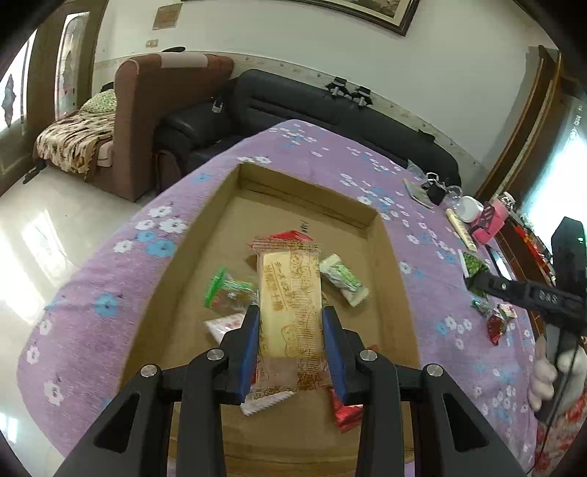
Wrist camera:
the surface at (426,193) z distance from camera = 565 mm
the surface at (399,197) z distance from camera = 471 mm
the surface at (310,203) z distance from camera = 298 mm
